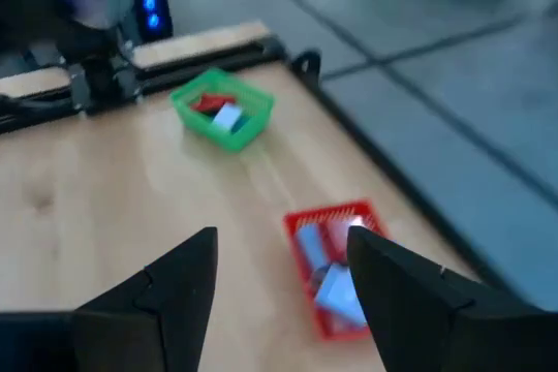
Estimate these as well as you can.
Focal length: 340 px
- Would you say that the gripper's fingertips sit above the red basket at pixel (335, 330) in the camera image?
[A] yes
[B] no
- [A]
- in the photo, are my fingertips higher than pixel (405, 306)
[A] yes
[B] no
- [A]
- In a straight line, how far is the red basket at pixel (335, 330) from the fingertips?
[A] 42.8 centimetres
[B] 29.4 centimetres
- [B]
